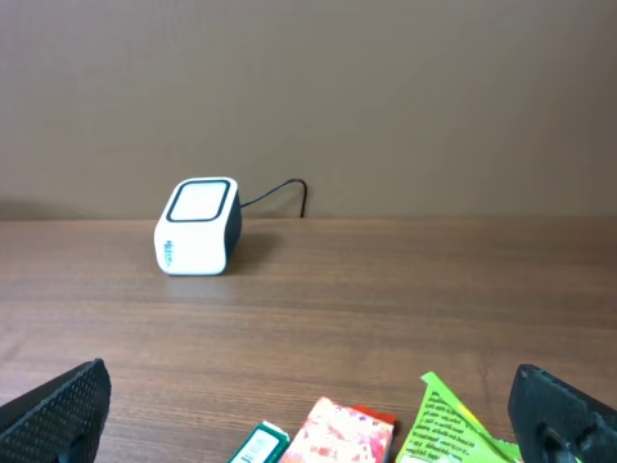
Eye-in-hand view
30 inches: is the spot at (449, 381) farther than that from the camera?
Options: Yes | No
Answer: No
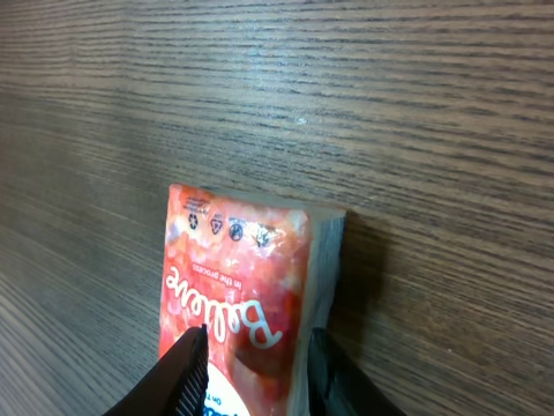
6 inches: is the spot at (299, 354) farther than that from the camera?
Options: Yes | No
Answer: No
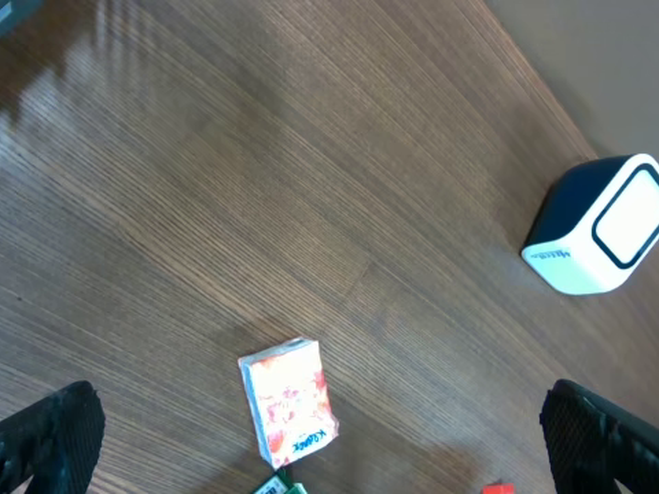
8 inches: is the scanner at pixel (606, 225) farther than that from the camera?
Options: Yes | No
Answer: Yes
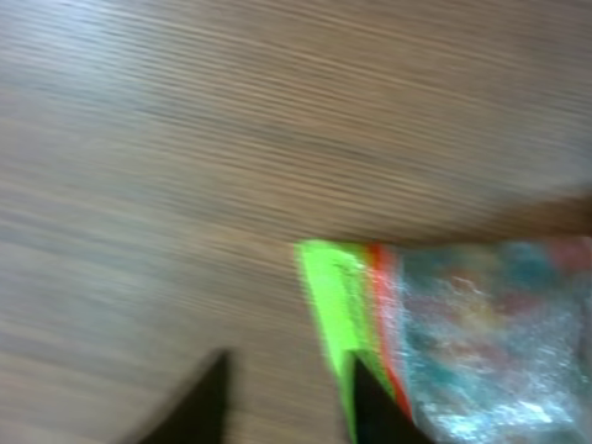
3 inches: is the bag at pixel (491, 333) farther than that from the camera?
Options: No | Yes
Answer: Yes
